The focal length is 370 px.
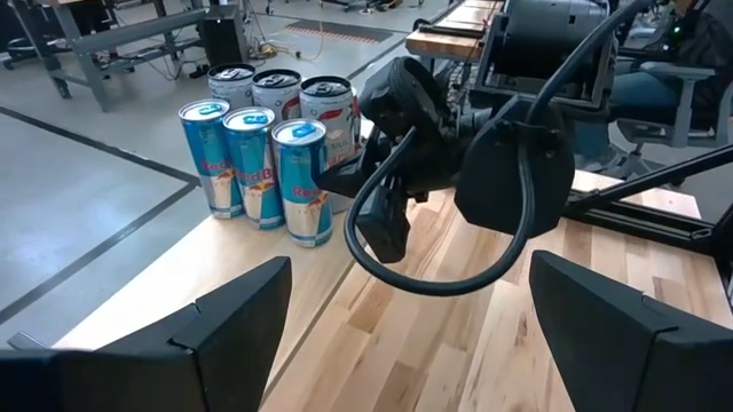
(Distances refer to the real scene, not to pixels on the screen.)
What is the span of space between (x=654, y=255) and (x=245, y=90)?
68.5cm

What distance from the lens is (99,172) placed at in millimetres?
2234

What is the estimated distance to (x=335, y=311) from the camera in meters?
0.53

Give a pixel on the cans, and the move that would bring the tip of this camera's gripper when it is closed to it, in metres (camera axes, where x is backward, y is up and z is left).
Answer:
(265, 151), offset (-0.266, 0.077, 0.115)

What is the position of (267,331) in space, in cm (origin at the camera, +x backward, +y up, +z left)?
(-8.9, -2.9, 2.4)

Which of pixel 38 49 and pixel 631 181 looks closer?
pixel 631 181

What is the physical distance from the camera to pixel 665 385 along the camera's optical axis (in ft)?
0.20

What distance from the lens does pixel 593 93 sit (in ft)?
0.74

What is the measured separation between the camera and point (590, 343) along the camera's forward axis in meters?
0.08

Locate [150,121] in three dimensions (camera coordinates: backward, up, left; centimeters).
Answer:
(-275.9, 65.3, 163.5)

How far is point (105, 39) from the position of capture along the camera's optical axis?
2778 mm

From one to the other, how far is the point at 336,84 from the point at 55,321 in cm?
169.6

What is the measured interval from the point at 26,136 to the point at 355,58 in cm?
273.1

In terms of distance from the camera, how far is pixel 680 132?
1.64 metres

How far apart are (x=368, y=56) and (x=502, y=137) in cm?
388.7

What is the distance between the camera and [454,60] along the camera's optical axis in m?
1.60

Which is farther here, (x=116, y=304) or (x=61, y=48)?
(x=61, y=48)

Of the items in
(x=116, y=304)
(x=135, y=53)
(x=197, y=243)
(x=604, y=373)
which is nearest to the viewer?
(x=604, y=373)
